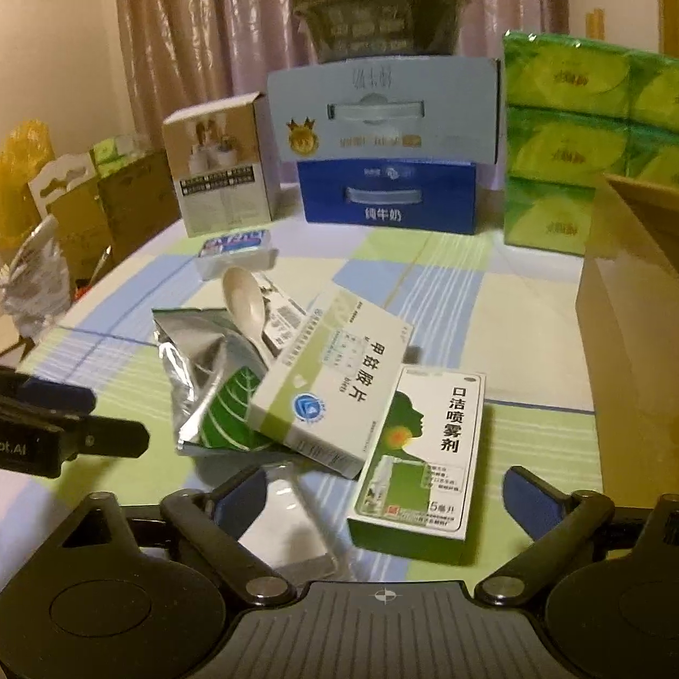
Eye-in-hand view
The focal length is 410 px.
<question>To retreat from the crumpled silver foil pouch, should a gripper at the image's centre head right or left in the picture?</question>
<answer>right</answer>
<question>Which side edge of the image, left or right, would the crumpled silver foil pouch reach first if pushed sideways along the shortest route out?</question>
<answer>left</answer>
